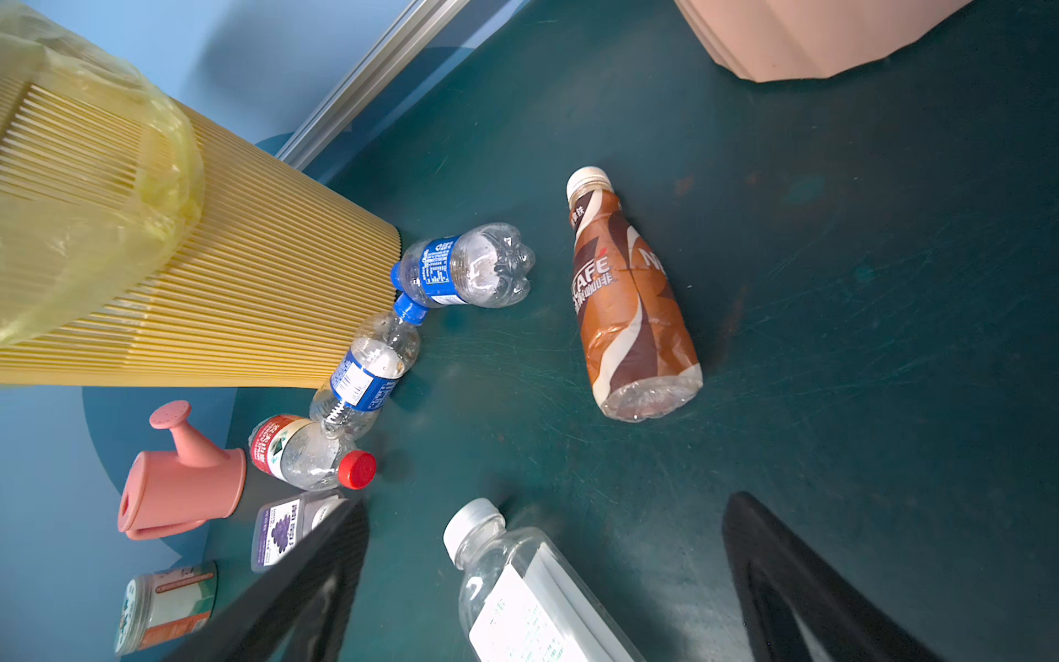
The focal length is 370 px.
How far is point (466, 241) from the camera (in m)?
0.290
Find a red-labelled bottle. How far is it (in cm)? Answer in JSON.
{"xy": [275, 444], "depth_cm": 38.7}
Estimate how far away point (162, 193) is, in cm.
26.3
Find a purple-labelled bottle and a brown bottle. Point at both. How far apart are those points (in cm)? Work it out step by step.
Purple-labelled bottle: pixel (283, 531), depth ≈ 38.5 cm
Brown bottle: pixel (631, 297), depth ≈ 19.5 cm
Gap in the image plane ≈ 38.1 cm
Depth gap = 38.5 - 19.5 = 19.0 cm
Distance = √(gap in the image plane² + depth gap²) = √(38.1² + 19.0²) = 42.6 cm
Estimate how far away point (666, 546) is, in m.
0.207
